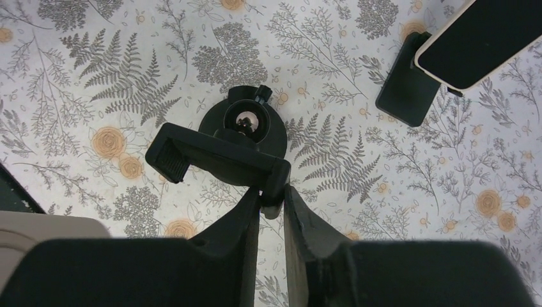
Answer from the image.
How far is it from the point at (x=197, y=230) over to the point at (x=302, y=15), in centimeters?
31.2 centimeters
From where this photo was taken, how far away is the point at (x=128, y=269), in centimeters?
3.2 centimeters
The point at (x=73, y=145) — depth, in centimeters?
33.9 centimeters
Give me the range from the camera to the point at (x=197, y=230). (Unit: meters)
0.358 meters
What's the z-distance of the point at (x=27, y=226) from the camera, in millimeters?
118 millimeters
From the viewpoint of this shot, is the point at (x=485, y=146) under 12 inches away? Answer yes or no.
no
